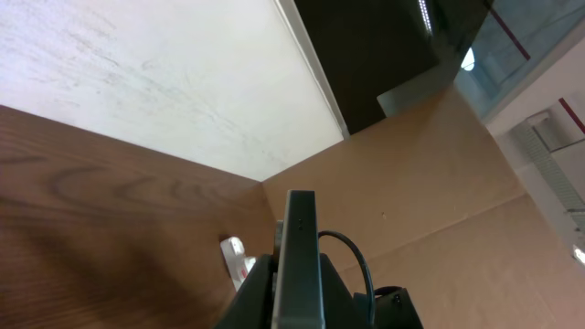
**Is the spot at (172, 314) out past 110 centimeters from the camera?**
no

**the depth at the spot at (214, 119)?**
61.7 centimeters

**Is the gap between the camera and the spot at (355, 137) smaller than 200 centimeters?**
yes

